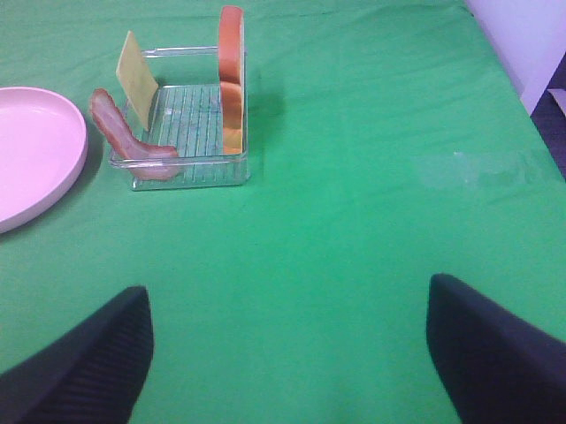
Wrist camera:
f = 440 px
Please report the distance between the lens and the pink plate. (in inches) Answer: 19.0 inches
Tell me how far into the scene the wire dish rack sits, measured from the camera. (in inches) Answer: 21.0 inches
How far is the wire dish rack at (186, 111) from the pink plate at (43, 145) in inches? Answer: 6.2 inches
